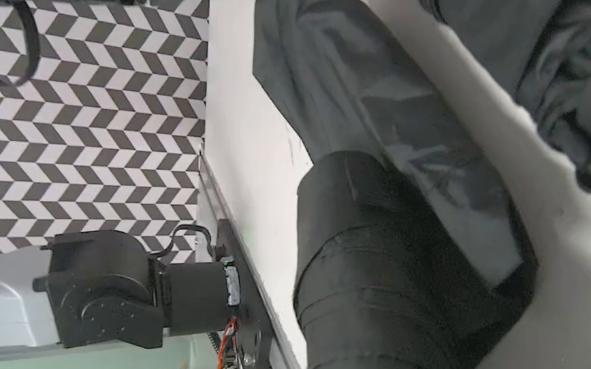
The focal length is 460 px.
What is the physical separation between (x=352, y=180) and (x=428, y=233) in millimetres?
29

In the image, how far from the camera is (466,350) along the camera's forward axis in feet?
0.448

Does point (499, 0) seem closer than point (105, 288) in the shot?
Yes

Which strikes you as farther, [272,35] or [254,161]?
[254,161]

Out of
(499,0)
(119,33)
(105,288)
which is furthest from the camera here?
(119,33)

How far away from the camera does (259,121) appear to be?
1.181 ft

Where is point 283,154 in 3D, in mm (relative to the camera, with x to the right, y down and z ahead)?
(-5, -17, 310)

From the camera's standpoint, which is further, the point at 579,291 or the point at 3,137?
the point at 3,137

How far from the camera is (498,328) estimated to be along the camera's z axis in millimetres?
126

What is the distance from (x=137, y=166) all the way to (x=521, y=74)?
63.9cm

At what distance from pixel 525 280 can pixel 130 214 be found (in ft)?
2.138

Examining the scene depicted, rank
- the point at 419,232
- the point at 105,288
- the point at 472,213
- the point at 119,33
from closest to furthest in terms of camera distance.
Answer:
the point at 472,213 → the point at 419,232 → the point at 105,288 → the point at 119,33

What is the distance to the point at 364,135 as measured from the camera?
0.523 ft

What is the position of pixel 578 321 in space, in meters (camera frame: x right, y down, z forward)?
(0.070, 0.032, 0.103)

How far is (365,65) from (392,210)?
4.8 cm

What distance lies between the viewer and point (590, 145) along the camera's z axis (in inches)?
3.23

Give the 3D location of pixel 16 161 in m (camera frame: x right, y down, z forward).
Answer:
(-0.341, -0.023, 0.622)

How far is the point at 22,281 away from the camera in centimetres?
33.5

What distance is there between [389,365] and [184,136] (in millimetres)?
604

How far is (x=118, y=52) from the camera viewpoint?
608mm

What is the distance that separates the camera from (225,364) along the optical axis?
0.416 m

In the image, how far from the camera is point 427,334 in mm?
113

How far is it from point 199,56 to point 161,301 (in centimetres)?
36.2
